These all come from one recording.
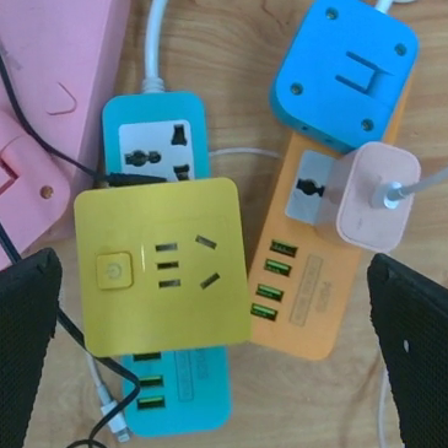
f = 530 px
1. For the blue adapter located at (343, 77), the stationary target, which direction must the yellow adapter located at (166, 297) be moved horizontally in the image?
Right.
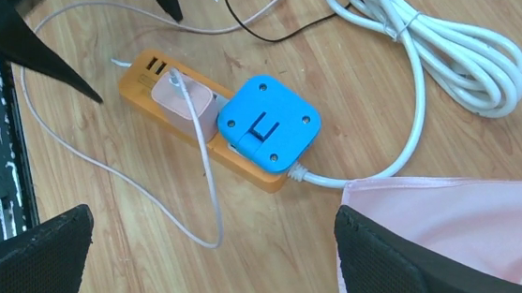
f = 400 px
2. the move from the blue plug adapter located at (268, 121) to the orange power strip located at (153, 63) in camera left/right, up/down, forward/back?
3.6 inches left, 2.1 inches up, 2.0 inches forward.
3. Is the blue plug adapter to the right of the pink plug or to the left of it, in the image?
Right.
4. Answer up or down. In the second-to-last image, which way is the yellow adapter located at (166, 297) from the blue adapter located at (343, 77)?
Down.
